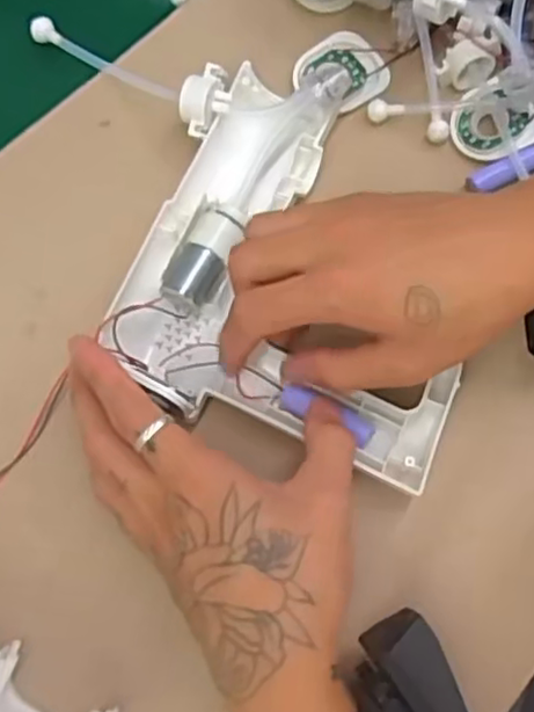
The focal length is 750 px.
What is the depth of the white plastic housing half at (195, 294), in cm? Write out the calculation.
Edge pixels: (317, 69), (195, 423)
Physical span ≈ 20.5 cm
Span in the image = √((317 − 195)² + (423 − 69)²) = 374 px
Depth = focal length × physical span / span in the image = 750 × 20.5 / 374 = 41.1 cm
